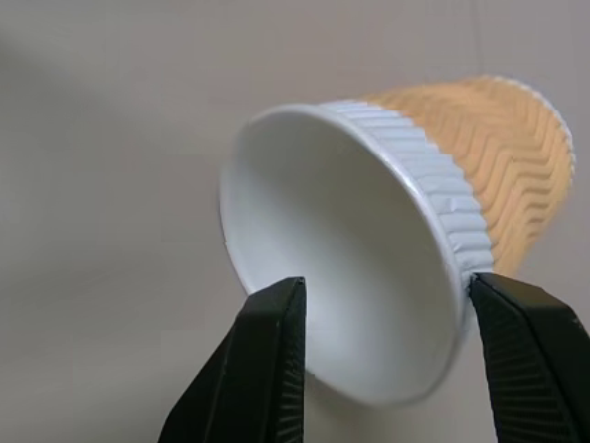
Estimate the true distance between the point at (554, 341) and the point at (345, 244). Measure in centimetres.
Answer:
5.1
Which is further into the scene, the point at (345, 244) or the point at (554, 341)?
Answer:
point at (345, 244)
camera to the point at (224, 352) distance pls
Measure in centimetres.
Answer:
7.3
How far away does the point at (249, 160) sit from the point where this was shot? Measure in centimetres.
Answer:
12.6
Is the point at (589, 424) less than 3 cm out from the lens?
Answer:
No
